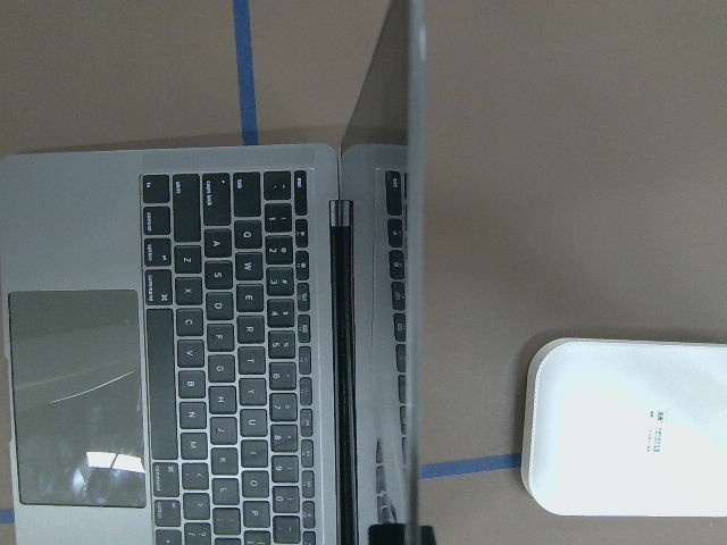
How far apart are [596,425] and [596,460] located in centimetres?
2.4

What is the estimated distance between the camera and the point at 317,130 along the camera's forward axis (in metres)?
0.341

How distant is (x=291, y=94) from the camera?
1.122 ft

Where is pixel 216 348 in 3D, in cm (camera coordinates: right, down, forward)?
(-9.1, 4.5, 32.5)

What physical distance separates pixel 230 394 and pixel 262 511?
0.077 m

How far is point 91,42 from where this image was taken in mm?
333

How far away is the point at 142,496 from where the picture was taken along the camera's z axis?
1.086ft

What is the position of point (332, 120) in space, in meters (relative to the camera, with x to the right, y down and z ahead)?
(-0.020, -0.100, 0.343)

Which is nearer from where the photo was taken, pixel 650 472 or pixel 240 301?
pixel 240 301

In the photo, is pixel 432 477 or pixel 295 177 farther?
pixel 432 477

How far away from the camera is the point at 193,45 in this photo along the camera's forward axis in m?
0.337

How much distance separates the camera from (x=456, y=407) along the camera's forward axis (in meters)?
0.360

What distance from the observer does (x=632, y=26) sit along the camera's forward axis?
1.164ft

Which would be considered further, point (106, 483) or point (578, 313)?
point (578, 313)

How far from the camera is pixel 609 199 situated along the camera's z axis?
36.0 cm

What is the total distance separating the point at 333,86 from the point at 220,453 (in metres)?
0.245

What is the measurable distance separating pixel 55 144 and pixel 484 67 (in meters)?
0.281

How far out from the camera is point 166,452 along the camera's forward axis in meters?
0.328

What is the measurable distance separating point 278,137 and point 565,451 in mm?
284

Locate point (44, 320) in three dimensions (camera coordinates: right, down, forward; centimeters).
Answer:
(-20.0, 2.9, 33.1)

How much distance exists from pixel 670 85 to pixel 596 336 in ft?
0.587
